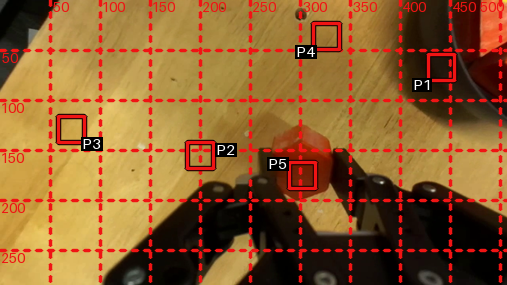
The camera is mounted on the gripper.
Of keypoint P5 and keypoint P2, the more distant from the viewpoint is keypoint P2.
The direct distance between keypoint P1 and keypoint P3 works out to 27 cm.
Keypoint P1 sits 19 cm from the camera.
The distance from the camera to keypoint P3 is 22 cm.
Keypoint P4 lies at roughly 23 cm from the camera.
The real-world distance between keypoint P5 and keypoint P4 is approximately 12 cm.
